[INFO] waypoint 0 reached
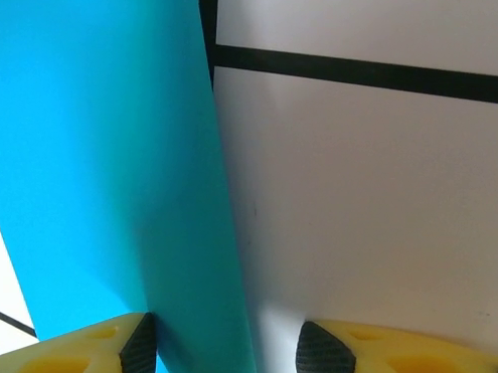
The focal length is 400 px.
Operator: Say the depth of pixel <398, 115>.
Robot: 61 mm
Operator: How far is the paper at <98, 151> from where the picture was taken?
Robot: 81 mm
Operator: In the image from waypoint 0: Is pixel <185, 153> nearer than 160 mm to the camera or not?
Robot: Yes
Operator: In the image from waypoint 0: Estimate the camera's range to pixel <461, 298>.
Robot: 68 mm
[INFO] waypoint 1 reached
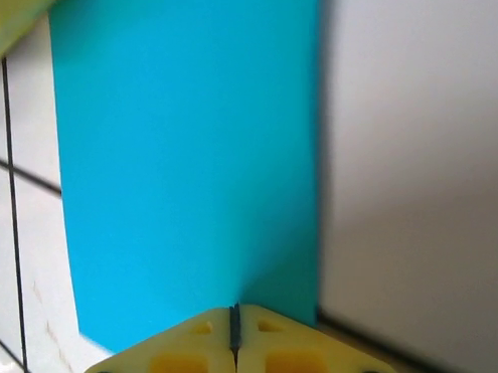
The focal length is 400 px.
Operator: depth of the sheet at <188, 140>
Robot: 95 mm
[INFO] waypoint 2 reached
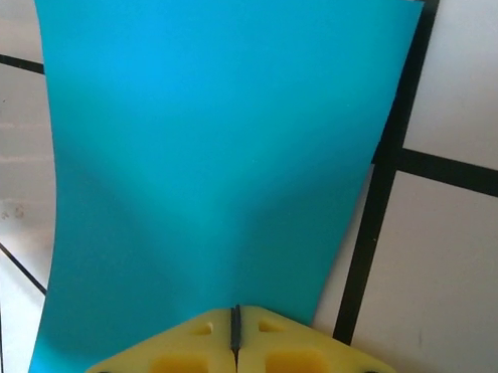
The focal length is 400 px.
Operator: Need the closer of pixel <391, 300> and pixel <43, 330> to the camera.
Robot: Pixel <391, 300>
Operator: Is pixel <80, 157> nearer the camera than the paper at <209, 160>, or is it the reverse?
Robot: The paper at <209, 160>
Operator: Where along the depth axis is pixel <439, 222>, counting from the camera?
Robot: 67 mm
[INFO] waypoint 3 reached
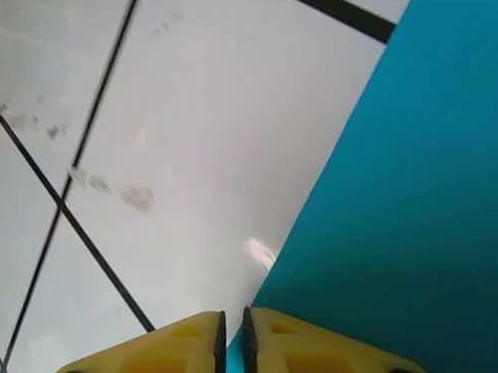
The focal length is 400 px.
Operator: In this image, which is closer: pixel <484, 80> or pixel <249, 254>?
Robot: Pixel <484, 80>
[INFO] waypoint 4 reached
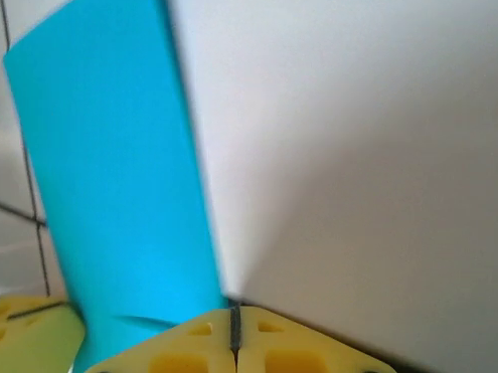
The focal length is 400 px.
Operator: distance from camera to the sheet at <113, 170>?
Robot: 119 mm
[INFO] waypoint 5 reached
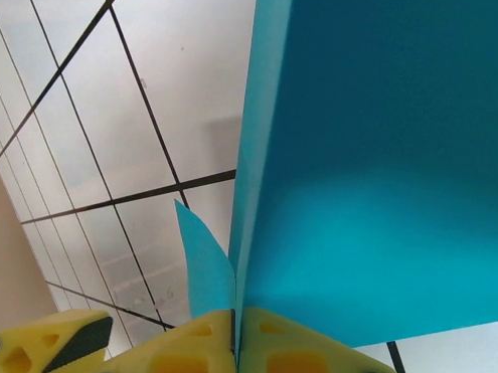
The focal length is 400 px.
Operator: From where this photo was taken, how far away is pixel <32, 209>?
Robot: 501 mm
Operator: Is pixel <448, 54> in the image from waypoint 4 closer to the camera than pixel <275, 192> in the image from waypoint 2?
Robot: Yes
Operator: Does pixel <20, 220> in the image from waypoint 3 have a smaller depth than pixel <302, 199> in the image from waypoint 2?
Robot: No
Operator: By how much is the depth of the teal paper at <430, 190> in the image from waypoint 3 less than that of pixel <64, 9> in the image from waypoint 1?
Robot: 45 mm
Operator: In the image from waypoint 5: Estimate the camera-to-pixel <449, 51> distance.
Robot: 90 mm
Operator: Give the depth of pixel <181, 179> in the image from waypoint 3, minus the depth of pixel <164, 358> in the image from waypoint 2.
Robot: 39 mm
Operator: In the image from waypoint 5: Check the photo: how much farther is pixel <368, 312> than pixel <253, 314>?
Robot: 43 mm
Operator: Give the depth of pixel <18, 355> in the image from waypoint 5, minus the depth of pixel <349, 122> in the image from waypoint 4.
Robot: 74 mm
